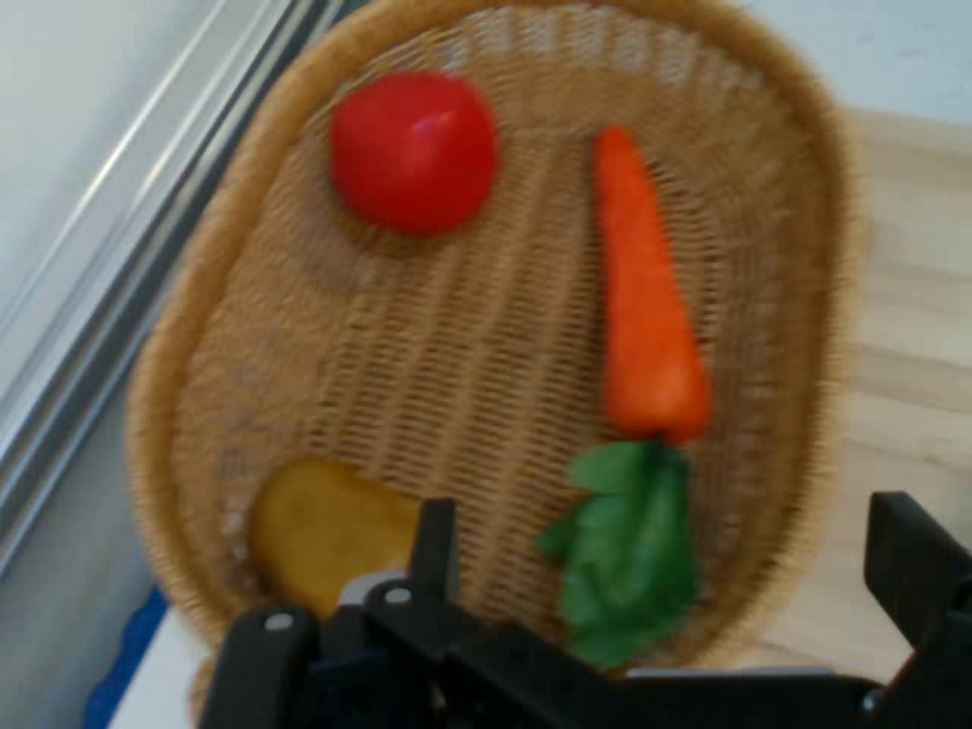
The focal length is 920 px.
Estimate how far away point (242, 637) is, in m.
0.12
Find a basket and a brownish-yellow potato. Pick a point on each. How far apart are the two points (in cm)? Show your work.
Basket: pixel (433, 365), depth ≈ 42.6 cm
Brownish-yellow potato: pixel (328, 527), depth ≈ 34.6 cm
Difference across the image ≈ 7.0 cm
Depth difference = 42.6 - 34.6 = 8.0 cm
Total distance = sqrt(difference across the image^2 + depth difference^2) = sqrt(7.0^2 + 8.0^2) = 10.6 cm
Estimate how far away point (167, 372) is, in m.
0.38
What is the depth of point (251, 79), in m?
0.58
